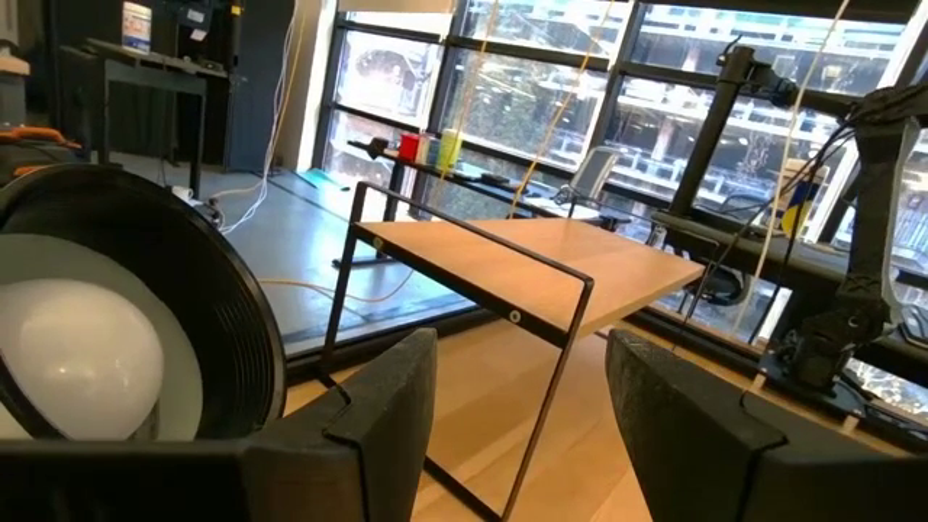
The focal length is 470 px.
Measured at the fingertips, my distance to the black frame rail at <540, 326> is six inches.
